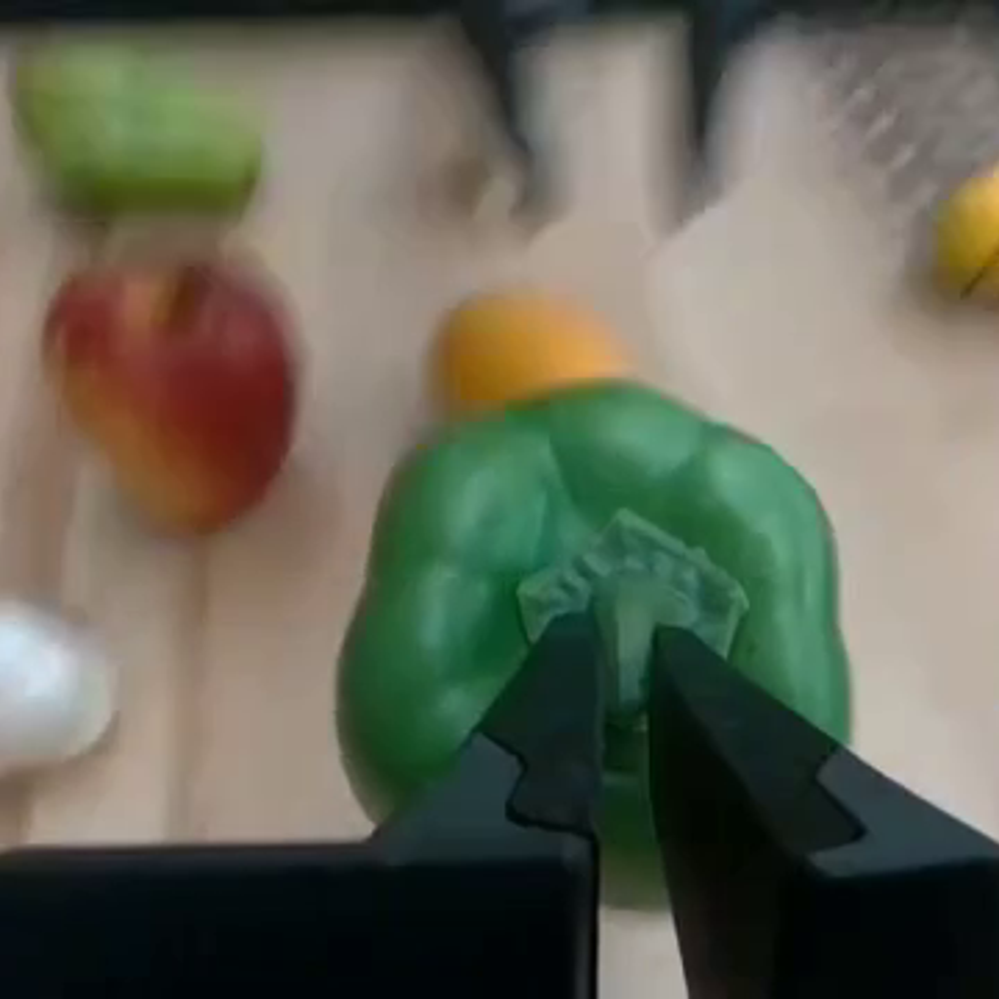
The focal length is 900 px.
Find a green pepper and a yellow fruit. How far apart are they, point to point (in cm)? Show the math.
Green pepper: pixel (140, 142), depth ≈ 37.5 cm
Yellow fruit: pixel (523, 345), depth ≈ 30.2 cm
Offset in the image plane ≈ 19.1 cm
Depth offset = 37.5 − 30.2 = 7.3 cm
Distance = √(offset in the image plane² + depth offset²) = √(19.1² + 7.3²) = 20.4 cm
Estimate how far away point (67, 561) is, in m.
0.300
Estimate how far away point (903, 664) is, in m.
0.300
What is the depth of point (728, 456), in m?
0.130
